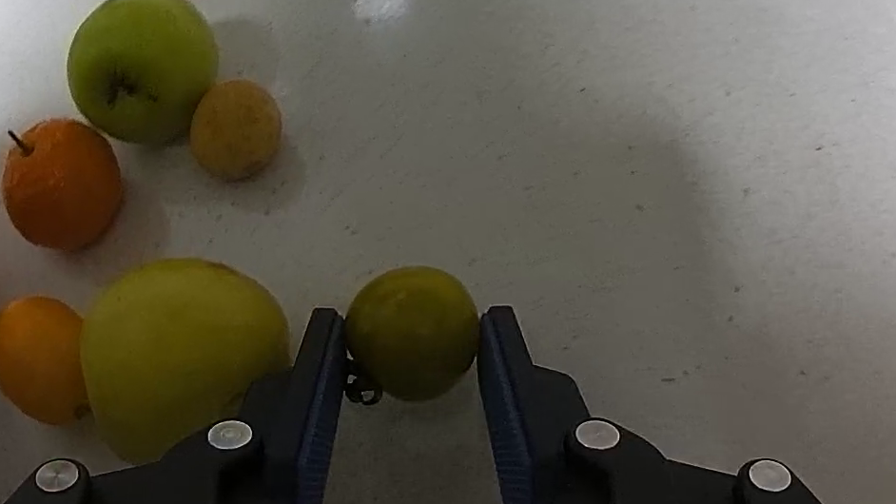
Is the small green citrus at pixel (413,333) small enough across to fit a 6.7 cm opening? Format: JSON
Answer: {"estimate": true}
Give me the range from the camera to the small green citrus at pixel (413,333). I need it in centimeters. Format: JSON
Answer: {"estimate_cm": 11.1}
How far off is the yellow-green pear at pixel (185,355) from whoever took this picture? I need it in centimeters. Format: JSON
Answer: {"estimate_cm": 10.6}
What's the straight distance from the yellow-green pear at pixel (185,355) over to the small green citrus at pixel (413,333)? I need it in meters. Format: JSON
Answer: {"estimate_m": 0.046}
